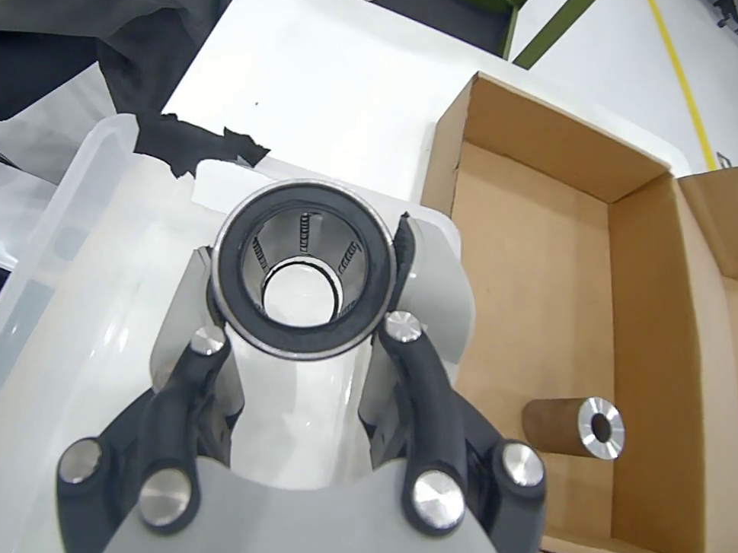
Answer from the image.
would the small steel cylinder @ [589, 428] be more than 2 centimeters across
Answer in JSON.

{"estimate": true}

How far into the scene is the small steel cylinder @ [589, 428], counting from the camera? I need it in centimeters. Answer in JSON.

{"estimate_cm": 22.4}

